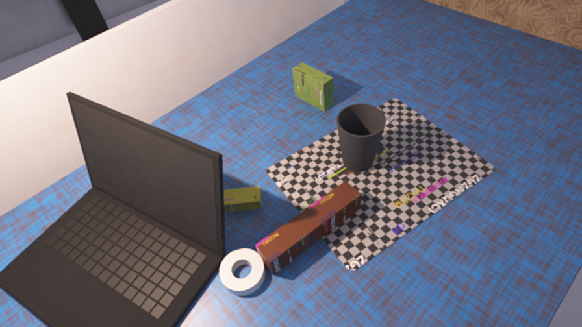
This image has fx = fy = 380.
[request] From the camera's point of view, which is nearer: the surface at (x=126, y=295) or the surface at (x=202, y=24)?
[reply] The surface at (x=126, y=295) and the surface at (x=202, y=24) differ in depth, and the closer of them is the surface at (x=126, y=295).
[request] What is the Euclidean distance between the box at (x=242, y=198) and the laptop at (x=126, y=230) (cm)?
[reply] The distance of the box at (x=242, y=198) from the laptop at (x=126, y=230) is about 20.2cm.
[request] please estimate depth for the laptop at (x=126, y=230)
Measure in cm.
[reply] In camera coordinates, the laptop at (x=126, y=230) has a depth of 64.0cm.
